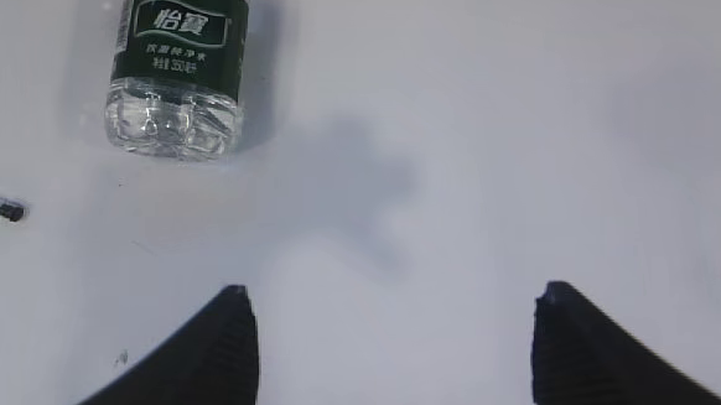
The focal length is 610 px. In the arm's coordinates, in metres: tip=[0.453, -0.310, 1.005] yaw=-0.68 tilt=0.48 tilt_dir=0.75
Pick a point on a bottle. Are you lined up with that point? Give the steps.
Bottle: pixel (175, 107)
Going straight down, the gripper lands at: (358, 238)
Error right in the picture ~ -0.089 m
Error up in the picture ~ 0.067 m
Picture right, in the arm's axes = (cos(yaw), sin(yaw)) = (cos(-0.68), sin(-0.68)) = (0.778, -0.629)
Picture up, in the arm's axes = (-sin(yaw), cos(yaw)) = (0.629, 0.778)
Move = error right * picture right + error up * picture up = -0.089 * (0.778, -0.629) + 0.067 * (0.629, 0.778) = (-0.027, 0.108) m
New position = tip + move = (0.453, -0.310) + (-0.027, 0.108) = (0.426, -0.202) m
Length of the move = sqrt((-0.027)**2 + 0.108**2) = 0.111 m
Lined up (within 0.02 m)? 0.111 >= 0.02, so no
